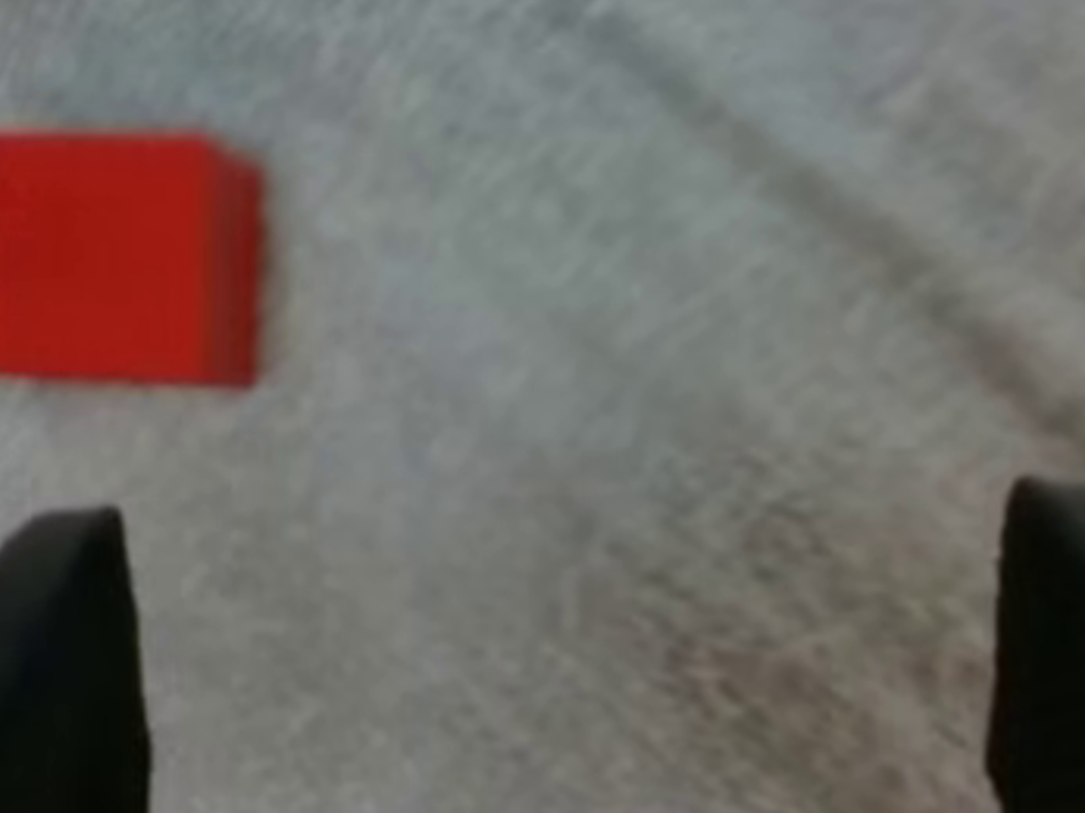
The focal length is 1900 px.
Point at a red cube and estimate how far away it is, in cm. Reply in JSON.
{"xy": [107, 245], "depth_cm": 30.7}
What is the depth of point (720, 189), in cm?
32.1
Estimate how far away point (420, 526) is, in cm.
31.8
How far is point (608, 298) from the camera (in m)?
0.320
